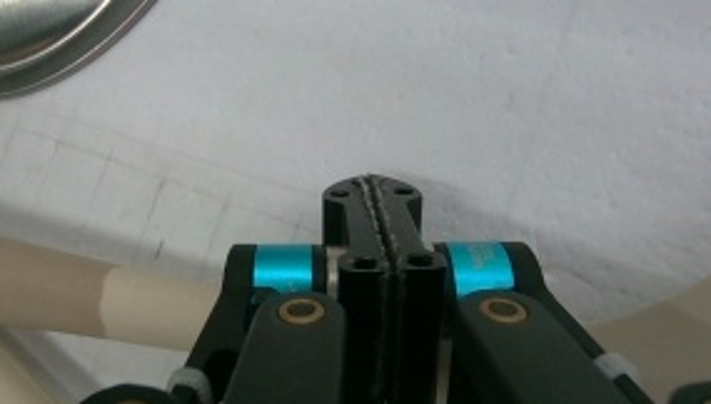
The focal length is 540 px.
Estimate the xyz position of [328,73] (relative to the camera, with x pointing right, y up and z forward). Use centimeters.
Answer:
(-0.6, 2.9, 12.3)

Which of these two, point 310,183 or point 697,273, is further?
point 310,183

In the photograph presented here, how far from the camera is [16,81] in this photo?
151 mm

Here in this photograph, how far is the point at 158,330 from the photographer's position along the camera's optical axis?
0.318ft

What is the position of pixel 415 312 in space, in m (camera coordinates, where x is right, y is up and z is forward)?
(0.008, -0.015, 0.073)

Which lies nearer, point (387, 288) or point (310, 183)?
point (387, 288)

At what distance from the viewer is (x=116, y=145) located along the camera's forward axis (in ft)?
0.452

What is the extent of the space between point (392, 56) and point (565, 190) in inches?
1.78

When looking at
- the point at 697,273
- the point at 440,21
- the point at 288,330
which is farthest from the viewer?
the point at 440,21

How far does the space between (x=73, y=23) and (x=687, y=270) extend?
0.156 meters

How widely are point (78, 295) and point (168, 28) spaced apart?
73mm

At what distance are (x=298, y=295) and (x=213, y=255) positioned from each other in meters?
0.057

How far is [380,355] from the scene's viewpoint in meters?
0.075

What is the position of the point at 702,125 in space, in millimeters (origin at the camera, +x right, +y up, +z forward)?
(60, 13, 99)

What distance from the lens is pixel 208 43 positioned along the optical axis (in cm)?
13.5

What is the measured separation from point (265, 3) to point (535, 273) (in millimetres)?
92

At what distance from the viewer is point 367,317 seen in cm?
7.3

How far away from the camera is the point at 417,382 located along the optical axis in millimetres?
76

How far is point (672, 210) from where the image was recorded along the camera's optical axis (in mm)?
98

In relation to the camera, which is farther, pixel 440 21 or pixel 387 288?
pixel 440 21

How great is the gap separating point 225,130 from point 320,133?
25 mm

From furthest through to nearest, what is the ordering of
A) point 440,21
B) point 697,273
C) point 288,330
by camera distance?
point 440,21, point 697,273, point 288,330

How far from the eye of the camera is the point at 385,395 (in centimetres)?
7.8
